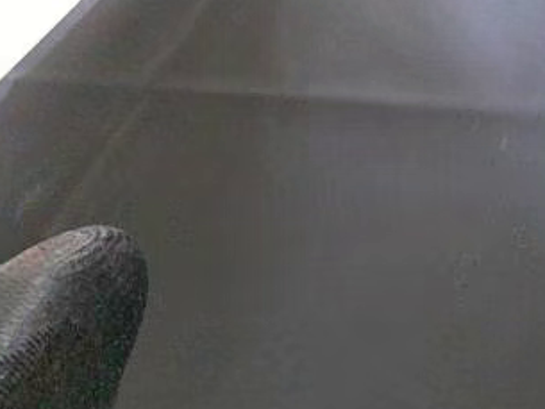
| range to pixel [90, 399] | 3.2 inches |
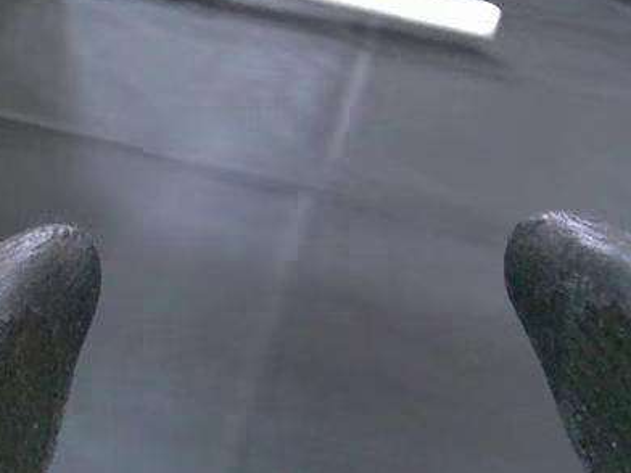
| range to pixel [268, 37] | 16.9 inches |
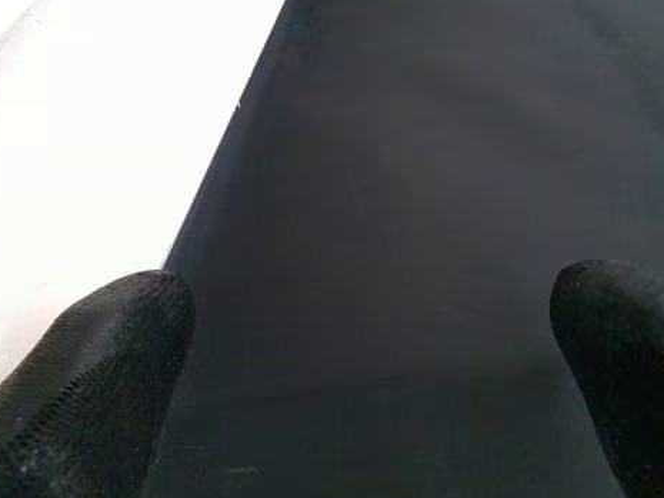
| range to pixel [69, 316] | 3.0 inches |
